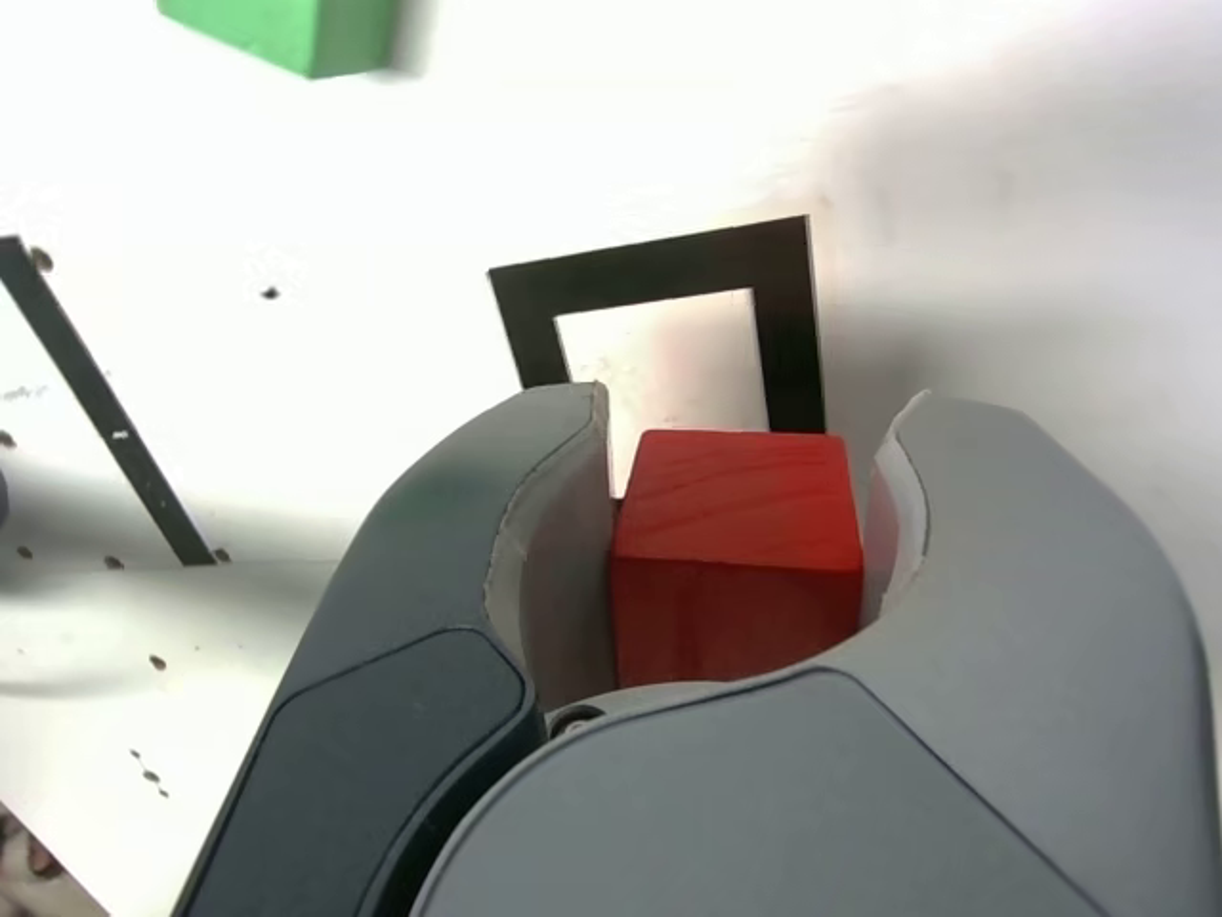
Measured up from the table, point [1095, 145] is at 0.0 cm.
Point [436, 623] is 16.6 cm above the table.
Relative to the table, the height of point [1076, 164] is 0.0 cm.
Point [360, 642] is 17.0 cm above the table.
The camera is 21.7 cm above the table.
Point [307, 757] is 18.2 cm above the table.
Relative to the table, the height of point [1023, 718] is 17.4 cm.
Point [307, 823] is 18.8 cm above the table.
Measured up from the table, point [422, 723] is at 17.8 cm.
